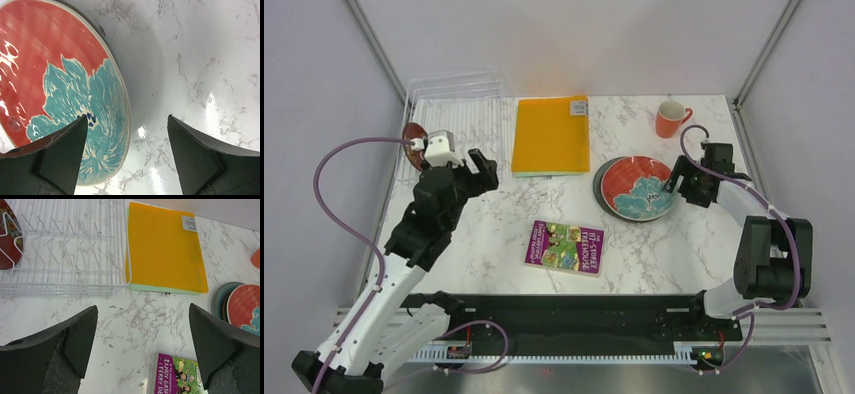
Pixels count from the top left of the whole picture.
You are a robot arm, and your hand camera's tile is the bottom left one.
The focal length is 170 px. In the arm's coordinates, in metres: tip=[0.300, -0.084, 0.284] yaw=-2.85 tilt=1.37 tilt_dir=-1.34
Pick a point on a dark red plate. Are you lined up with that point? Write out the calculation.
Dark red plate: at (8, 238)
Spot straight below the gripper: (108, 352)
Gap right in the image ≈ -0.238 m
Gap up in the image ≈ 0.211 m
Image right, in the arm's axes = (cos(yaw), sin(yaw)) = (cos(-2.85), sin(-2.85)) = (-0.958, -0.287)
Image up, in the arm's axes = (-sin(yaw), cos(yaw)) = (0.287, -0.958)
Move = gap right · image right + gap up · image up = -0.238 · (-0.958, -0.287) + 0.211 · (0.287, -0.958) = (0.289, -0.134) m
Goal = tip + move = (0.300, -0.084) + (0.289, -0.134) = (0.589, -0.218) m
Distance to move = √(0.289² + (-0.134)²) = 0.319 m
Lined up (within 0.02 m)? 0.319 ≥ 0.02, so no
